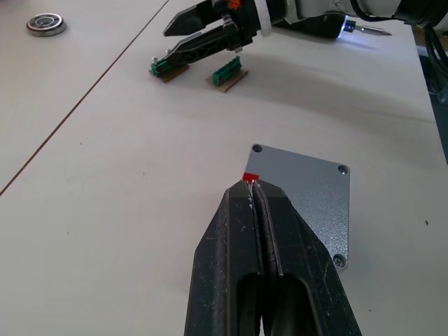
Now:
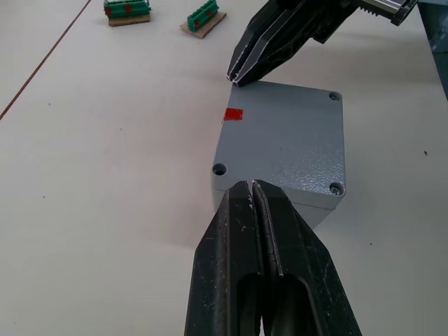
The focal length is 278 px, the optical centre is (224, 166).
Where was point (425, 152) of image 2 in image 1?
[426, 222]
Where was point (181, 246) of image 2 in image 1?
hidden
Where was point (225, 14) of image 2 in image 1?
[247, 71]
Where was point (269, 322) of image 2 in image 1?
on the gripper
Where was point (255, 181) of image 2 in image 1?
on the gripper
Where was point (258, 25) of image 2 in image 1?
moved
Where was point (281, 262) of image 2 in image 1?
on the gripper
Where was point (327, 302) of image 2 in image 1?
on the gripper
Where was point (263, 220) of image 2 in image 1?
on the gripper
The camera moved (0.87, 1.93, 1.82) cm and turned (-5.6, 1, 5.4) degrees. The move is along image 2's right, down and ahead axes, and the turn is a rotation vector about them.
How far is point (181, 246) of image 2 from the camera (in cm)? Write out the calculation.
Same point in image 1: hidden, so can't triangulate
Depth ≈ 17.5 cm
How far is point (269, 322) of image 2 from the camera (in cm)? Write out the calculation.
Same point in image 1: it moves with the camera, so can't triangulate
Depth ≈ 6.3 cm
